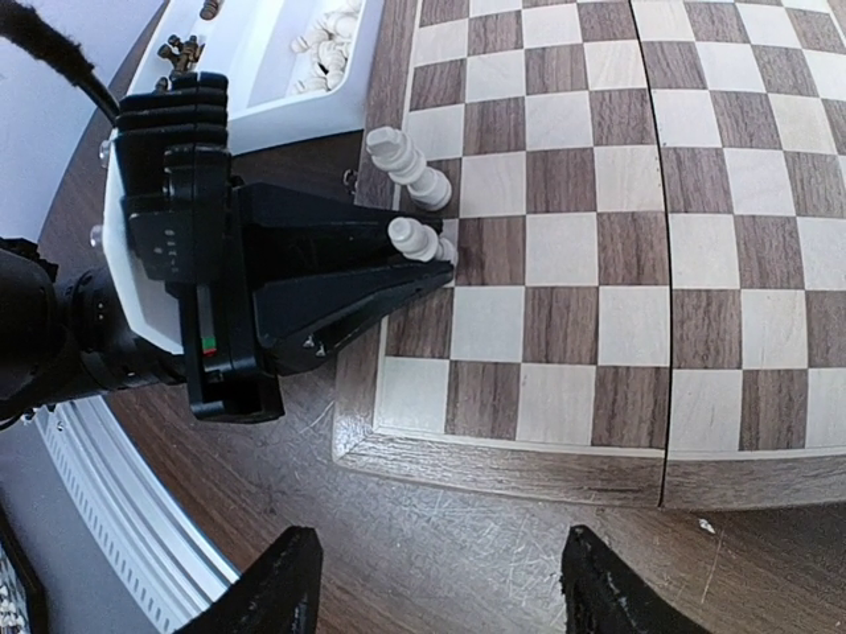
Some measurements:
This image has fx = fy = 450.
Distance from the claw tips to the cream-white rook near (391,151) is estimated at 129 mm.
